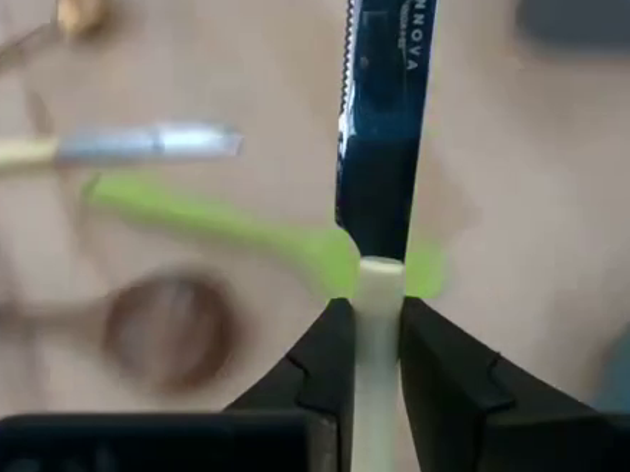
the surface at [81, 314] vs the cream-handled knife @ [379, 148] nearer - the cream-handled knife @ [379, 148]
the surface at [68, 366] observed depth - 9.2 inches
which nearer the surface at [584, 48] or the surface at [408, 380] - the surface at [408, 380]
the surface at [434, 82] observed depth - 10.6 inches
